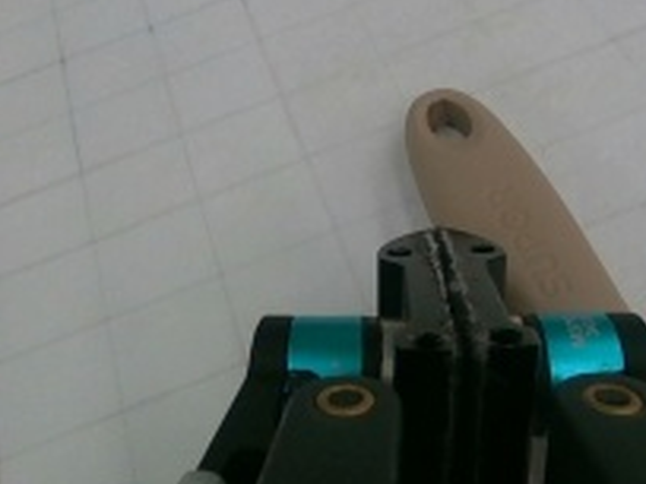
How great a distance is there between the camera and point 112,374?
13.0cm

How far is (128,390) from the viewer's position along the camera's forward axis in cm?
12.8

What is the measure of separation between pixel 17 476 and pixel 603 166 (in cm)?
12.2

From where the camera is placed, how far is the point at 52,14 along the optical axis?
19.1 cm

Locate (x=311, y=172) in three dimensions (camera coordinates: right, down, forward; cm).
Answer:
(-0.2, -1.4, 14.5)

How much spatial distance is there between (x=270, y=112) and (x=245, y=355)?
0.191 feet

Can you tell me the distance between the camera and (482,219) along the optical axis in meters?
0.102

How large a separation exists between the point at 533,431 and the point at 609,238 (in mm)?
60

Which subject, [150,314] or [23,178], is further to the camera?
[23,178]

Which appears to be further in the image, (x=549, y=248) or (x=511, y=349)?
(x=549, y=248)

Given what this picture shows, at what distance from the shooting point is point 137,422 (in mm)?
124

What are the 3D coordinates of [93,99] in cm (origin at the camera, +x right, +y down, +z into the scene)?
(-5.5, -3.4, 17.0)

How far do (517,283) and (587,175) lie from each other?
45 mm

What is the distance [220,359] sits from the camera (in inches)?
4.99

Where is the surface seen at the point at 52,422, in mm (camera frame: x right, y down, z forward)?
(-49, 33, 128)

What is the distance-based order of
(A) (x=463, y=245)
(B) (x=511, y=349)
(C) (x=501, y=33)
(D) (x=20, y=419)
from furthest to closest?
(C) (x=501, y=33) > (D) (x=20, y=419) > (A) (x=463, y=245) > (B) (x=511, y=349)

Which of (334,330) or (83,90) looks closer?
(334,330)

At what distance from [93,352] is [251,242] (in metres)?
0.037

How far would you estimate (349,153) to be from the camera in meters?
0.145

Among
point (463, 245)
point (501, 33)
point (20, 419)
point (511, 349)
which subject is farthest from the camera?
point (501, 33)

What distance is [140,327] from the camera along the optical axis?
134mm

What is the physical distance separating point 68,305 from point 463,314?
91mm

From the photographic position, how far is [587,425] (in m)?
0.063
